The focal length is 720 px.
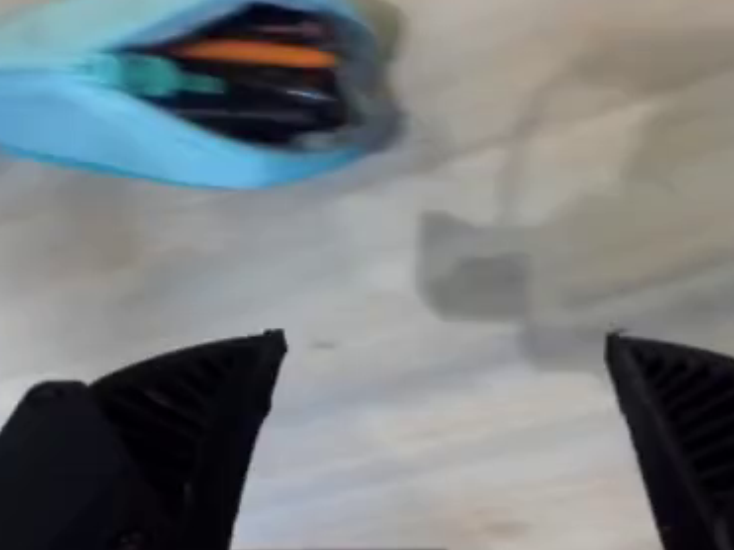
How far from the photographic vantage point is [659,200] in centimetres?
34.7

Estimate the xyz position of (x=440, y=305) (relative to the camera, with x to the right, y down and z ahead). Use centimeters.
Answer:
(4.0, 1.7, 38.7)

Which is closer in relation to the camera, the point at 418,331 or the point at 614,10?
the point at 614,10

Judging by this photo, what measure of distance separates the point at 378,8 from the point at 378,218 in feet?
0.350

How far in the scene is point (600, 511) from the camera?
1.243 ft

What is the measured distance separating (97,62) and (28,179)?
15.8 centimetres

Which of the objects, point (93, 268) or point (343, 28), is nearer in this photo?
point (343, 28)

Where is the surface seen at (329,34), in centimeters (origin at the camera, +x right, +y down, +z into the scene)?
(-1.7, -11.2, 34.2)

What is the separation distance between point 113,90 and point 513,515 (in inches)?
11.50

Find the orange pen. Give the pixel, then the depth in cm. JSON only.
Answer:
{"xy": [262, 56], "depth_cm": 35.1}

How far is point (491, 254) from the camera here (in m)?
0.375

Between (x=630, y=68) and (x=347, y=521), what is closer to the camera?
(x=630, y=68)

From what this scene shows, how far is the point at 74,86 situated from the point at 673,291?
0.959 feet

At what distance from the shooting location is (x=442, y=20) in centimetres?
36.4

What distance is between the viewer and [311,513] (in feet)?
1.409

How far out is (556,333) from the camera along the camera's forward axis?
371mm

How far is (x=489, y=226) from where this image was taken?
373 mm

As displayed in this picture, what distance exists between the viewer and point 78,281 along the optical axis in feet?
1.468
